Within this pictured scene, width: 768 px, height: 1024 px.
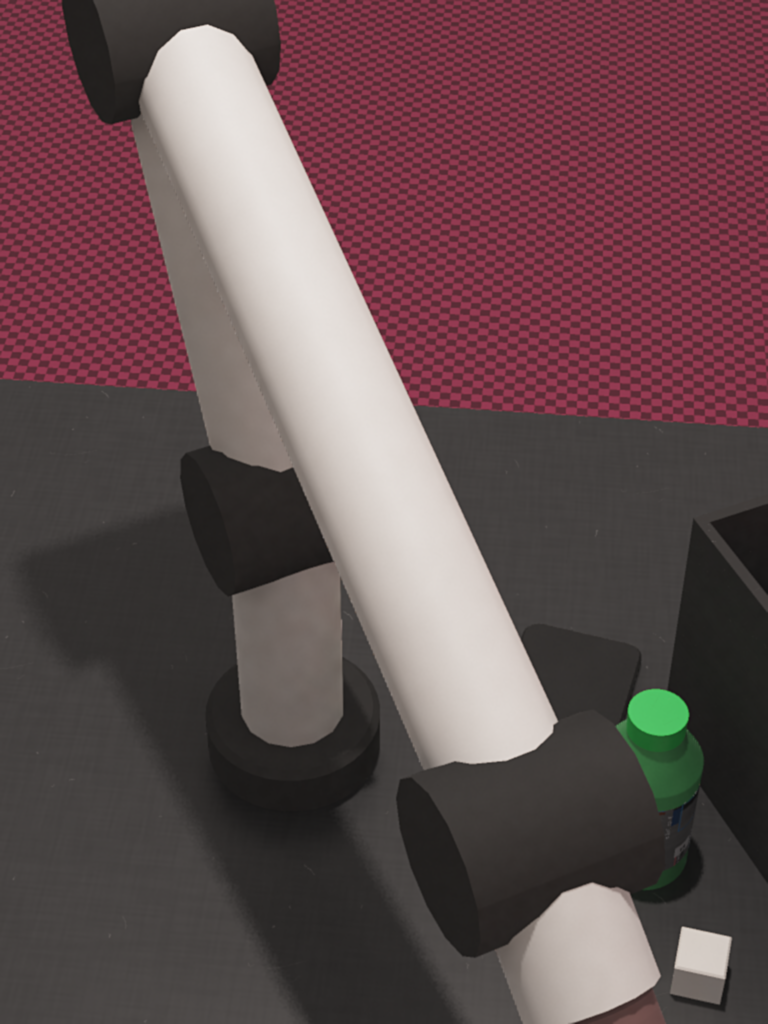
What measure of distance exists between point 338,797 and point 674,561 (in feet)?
0.916

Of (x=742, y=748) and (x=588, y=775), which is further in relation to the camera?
(x=742, y=748)

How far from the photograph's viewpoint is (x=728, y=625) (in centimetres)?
100.7

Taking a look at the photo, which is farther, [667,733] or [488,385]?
[488,385]

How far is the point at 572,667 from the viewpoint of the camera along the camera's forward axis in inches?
45.34

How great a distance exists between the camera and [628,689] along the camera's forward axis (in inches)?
44.87

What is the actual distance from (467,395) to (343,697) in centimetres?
155.2

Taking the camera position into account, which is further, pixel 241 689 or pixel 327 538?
pixel 241 689

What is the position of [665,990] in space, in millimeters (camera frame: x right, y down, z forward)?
(144, 244, 1005)

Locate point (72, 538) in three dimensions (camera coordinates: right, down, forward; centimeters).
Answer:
(-19.6, 1.7, 124.0)

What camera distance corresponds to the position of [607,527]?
124.7 centimetres

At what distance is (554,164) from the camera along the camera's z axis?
3.012 m

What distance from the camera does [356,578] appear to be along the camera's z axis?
80.1 cm

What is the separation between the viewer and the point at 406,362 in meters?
2.674

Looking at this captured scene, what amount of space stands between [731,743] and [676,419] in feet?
5.175

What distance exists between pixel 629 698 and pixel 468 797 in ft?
1.339

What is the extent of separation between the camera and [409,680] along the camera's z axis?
78.0 cm
